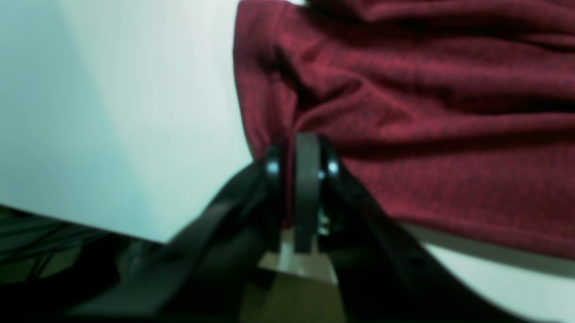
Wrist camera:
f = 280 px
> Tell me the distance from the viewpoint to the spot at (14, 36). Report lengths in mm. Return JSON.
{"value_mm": 155}
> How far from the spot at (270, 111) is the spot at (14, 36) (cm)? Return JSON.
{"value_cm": 15.0}
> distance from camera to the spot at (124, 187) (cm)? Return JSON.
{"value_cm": 14.4}
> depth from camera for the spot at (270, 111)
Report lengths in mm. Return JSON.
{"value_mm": 126}
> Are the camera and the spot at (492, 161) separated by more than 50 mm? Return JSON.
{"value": true}
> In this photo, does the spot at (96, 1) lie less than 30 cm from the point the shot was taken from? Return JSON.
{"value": true}
